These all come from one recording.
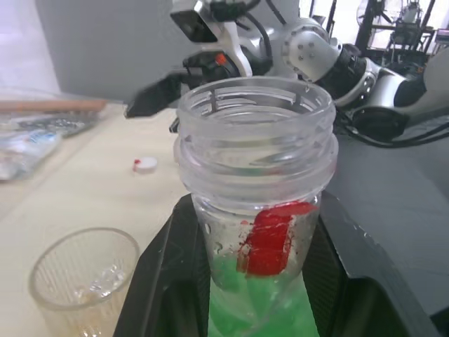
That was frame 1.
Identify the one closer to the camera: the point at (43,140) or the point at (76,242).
point at (76,242)
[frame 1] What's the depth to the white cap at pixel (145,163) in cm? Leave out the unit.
43.6
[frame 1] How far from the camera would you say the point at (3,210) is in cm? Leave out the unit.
34.7
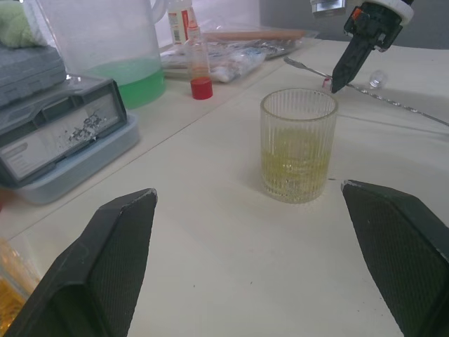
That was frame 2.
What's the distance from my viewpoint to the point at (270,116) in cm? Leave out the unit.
23.5
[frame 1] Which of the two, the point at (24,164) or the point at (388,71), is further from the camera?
point at (24,164)
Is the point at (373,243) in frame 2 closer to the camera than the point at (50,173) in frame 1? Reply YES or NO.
YES
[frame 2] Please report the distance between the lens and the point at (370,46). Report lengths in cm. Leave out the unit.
34.9
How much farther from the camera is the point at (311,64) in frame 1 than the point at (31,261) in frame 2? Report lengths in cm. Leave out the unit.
6.1
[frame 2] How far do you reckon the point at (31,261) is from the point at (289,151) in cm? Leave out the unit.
25.5
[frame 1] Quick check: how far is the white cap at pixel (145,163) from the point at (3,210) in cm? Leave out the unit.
19.2
